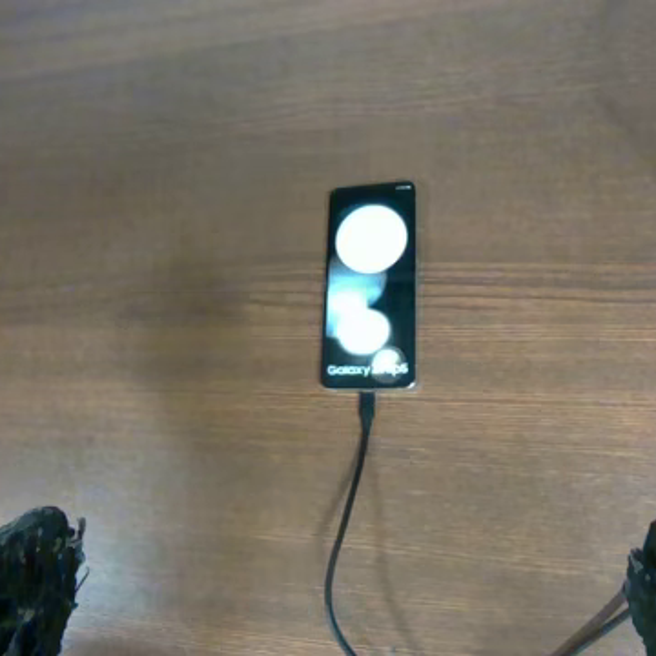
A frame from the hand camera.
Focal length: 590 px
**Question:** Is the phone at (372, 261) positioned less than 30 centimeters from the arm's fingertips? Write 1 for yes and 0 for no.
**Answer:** 0

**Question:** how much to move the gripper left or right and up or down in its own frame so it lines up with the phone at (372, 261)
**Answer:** right by 0.7 centimeters and down by 7.4 centimeters

